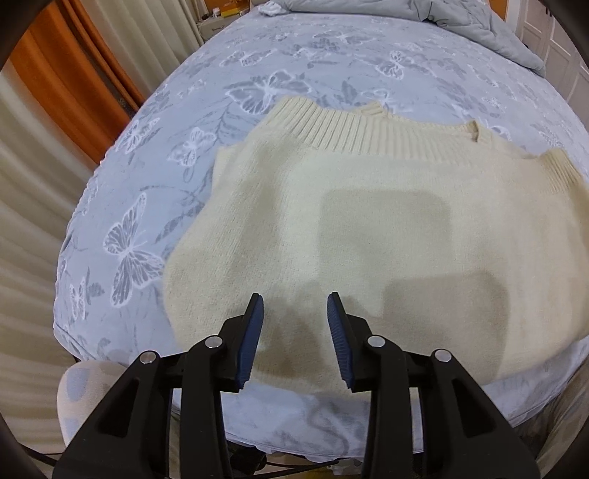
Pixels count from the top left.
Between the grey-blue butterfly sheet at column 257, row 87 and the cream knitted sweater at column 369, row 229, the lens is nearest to the cream knitted sweater.
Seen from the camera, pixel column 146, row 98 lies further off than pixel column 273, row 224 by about 29 in.
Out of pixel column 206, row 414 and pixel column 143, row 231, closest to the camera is pixel column 206, row 414.
